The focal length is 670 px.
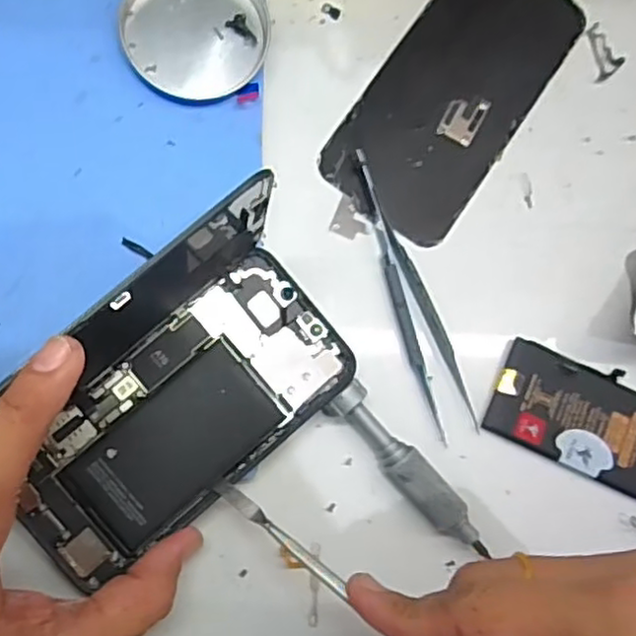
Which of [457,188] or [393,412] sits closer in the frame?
[393,412]

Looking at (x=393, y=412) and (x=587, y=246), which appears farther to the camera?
(x=587, y=246)

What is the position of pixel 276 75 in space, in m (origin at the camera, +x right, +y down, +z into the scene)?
(-0.021, -0.111, 0.324)

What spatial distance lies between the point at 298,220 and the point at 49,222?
110 mm

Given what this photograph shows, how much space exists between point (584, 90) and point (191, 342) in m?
0.229

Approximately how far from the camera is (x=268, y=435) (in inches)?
10.78

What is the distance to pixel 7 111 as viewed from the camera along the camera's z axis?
0.283 meters

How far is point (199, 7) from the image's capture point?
1.021 feet

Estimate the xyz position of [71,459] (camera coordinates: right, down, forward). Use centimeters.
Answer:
(-9.8, 5.6, 24.9)

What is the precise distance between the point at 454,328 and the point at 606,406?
0.077m

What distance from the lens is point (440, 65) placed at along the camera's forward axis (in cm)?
34.3

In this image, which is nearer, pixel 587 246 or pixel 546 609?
pixel 546 609

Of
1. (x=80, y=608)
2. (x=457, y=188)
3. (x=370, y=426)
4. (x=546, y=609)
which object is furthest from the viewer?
(x=457, y=188)

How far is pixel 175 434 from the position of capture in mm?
263

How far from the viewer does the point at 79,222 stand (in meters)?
0.280

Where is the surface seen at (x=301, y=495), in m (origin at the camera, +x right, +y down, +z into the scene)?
(-0.008, 0.077, 0.283)

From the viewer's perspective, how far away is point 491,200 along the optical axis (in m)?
0.336

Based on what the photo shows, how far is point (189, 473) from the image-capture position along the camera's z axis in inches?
10.30

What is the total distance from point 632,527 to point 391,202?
0.177m

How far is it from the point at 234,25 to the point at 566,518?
263mm

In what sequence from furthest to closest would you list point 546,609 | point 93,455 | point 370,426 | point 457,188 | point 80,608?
point 457,188 > point 370,426 > point 93,455 > point 80,608 > point 546,609

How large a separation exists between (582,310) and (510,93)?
0.107 metres

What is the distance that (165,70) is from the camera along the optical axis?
0.300m
